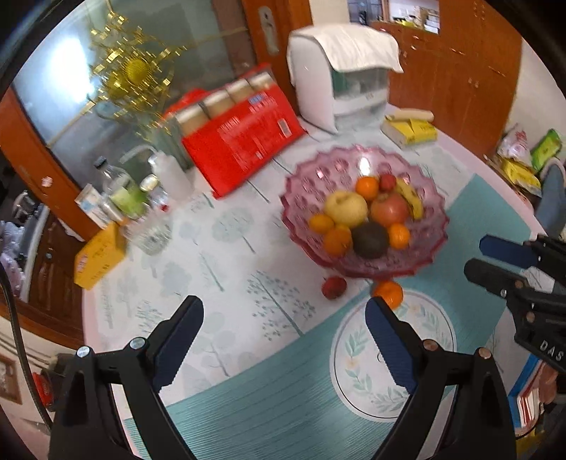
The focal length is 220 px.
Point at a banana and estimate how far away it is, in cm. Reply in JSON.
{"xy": [412, 201], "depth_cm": 31.2}
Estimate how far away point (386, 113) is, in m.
0.567
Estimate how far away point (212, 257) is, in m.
0.387
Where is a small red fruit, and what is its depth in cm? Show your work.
Position in the image: (333, 287)
Edges: (324, 281), (343, 294)
Size in the image = √((343 - 324)² + (294 - 281)²) = 23 px
Real size ≈ 3.3 cm
Depth = focal length · real size / size in the image = 220 · 3.3 / 23 = 31.6 cm
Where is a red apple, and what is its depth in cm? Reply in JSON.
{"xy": [389, 209], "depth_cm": 31.2}
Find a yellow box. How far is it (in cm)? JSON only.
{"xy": [99, 255], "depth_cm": 38.9}
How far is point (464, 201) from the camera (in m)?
0.354
